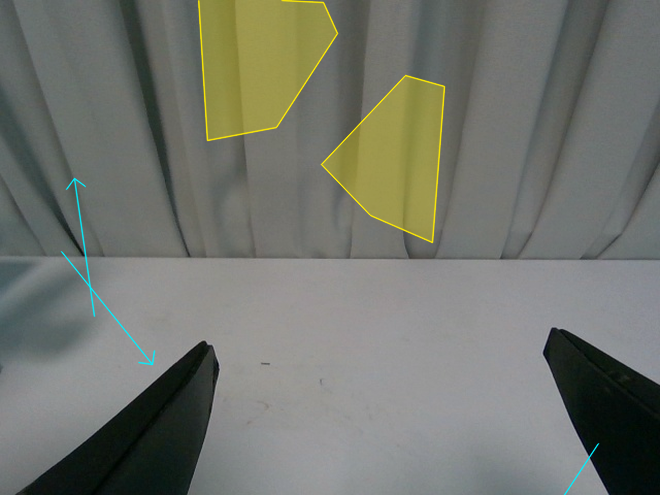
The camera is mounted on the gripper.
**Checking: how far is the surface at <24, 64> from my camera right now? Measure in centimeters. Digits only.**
47.0

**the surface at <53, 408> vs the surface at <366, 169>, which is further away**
surface at <366, 169>

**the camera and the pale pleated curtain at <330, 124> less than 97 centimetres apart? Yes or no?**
Yes.

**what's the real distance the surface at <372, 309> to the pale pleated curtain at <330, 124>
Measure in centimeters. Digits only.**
23.5

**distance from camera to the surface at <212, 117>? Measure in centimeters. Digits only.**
49.8

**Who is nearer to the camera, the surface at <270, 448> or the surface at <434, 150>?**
surface at <270, 448>

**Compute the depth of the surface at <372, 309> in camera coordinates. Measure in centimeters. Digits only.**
52.2

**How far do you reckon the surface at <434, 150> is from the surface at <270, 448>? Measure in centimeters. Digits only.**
38.8

